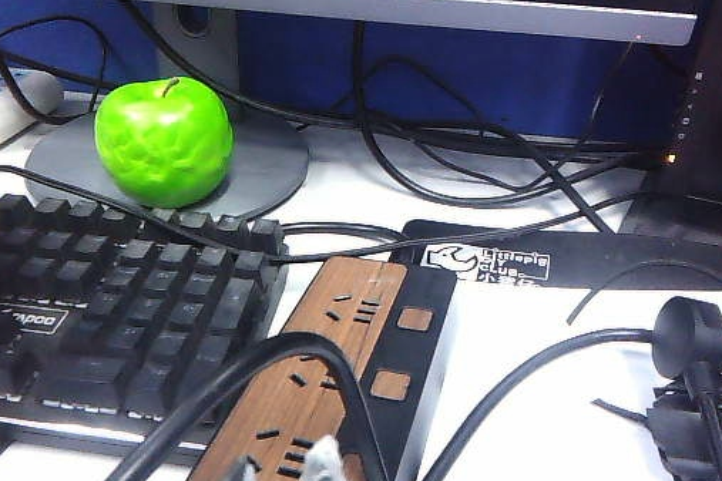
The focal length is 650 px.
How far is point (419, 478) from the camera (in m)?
0.259
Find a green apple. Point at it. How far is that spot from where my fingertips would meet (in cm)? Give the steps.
Where the fingertips would meet: pixel (278, 463), depth: about 9.6 cm
Green apple: pixel (164, 131), depth: about 36.5 cm
Forward = object depth - fingertip depth = 36.5 - 9.6 = 26.9 cm
Right of the fingertips: about -8.9 cm
Down from the fingertips: about -8.2 cm
Straight-line distance = sqrt(forward^2 + right^2 + down^2) = sqrt(26.9^2 + (-8.9)^2 + (-8.2)^2) = 29.5 cm
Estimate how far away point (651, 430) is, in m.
0.272
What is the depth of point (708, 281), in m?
0.360
